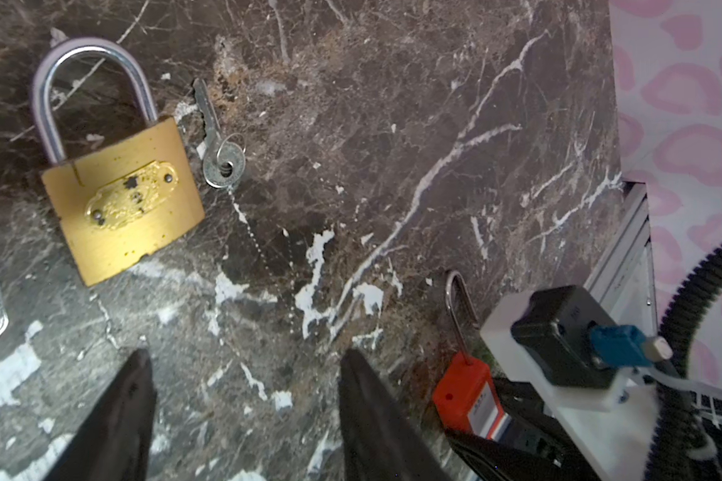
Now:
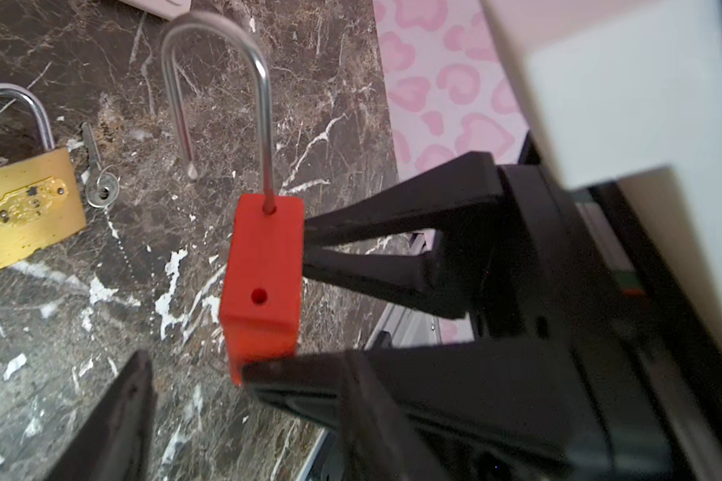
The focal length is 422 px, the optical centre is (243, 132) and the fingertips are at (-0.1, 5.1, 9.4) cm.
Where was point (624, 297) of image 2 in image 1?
out of view
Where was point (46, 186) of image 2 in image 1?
[148, 174]
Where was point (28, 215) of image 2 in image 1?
[128, 214]
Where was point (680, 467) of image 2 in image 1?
out of view
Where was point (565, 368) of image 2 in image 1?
out of view
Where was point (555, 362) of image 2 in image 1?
out of view
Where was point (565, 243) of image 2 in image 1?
out of view
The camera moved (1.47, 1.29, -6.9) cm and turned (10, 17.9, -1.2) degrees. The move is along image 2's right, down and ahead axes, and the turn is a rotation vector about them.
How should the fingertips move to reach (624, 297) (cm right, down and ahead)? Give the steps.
In image 1: out of view, so can't triangulate
Depth ≈ 9.6 cm
Right of the camera ≈ 8.7 cm
Down from the camera ≈ 3.5 cm
From the fingertips = (right, down, depth) - fingertips = (8.7, 3.5, 9.6) - (-0.1, 5.1, 9.4) = (8.8, -1.6, 0.2) cm
Is that point where the fingertips would close? no
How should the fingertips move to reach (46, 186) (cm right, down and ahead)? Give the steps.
In image 1: (148, 174)
Lens distortion: small
Without the rotation = (148, 174) rotated by (-10, -17.9, 1.2) degrees = (-15, 258)
Disparity in y = 258 - 186 = 72 px
Pixels from centre = 258 - 132 = 126 px
Depth = (focal length · move down - pixels from centre · move ahead) / disparity = (422 · 1.29 - 126 · (-6.9)) / 72 = (544.38 - (-869.4)) / 72 = 1413.78 / 72 = 19.6 cm
Right of the camera ≈ -9.1 cm
Down from the camera ≈ 2.3 cm
From the fingertips = (right, down, depth) - fingertips = (-9.1, 2.3, 19.6) - (-0.1, 5.1, 9.4) = (-9.0, -2.8, 10.2) cm
Is that point where the fingertips would close? no
